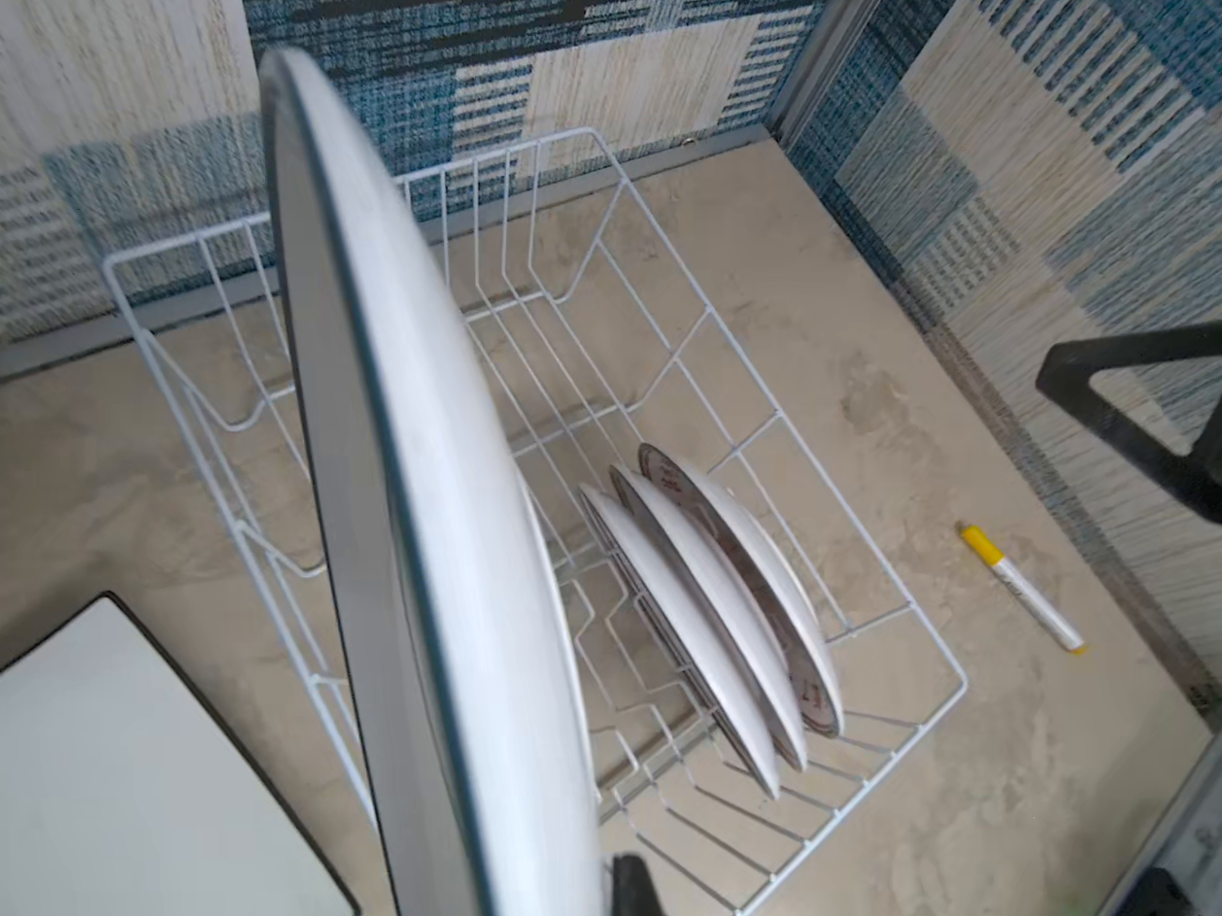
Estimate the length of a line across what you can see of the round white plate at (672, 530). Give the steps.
Real size ~ 14.3 cm
Edges: (641, 477), (803, 733)
Size in the image = sqrt((803 - 641)**2 + (733 - 477)**2) = 303 px
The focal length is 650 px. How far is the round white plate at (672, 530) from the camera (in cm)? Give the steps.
Depth = focal length * real size / size in the image = 650 * 14.3 / 303 = 30.7 cm
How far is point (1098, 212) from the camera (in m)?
0.563
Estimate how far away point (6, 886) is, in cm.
31.4
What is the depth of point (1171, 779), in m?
0.569
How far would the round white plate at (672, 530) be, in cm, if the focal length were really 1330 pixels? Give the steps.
Depth = focal length * real size / size in the image = 1330 * 14.3 / 303 = 62.8 cm
